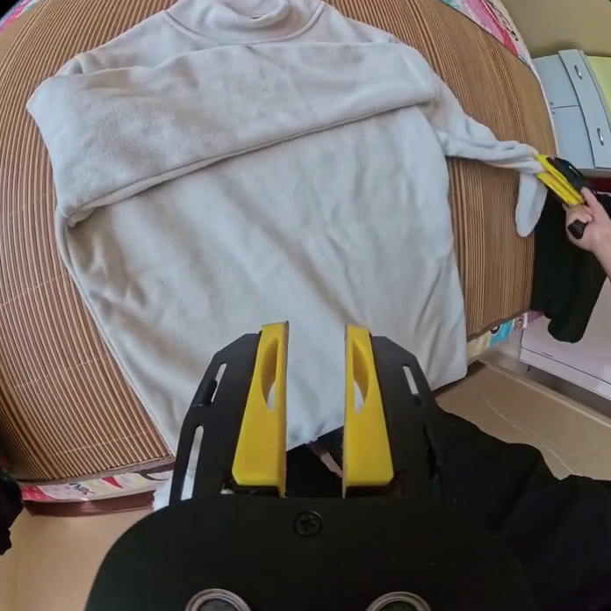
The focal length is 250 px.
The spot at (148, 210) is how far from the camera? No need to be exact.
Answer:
Around 0.20 m
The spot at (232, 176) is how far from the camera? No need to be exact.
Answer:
Around 0.22 m
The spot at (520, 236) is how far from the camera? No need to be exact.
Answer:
Around 0.45 m
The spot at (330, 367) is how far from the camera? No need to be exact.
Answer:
Around 0.29 m
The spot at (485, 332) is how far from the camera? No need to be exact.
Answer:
Around 0.45 m
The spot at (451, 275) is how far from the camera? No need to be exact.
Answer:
Around 0.35 m
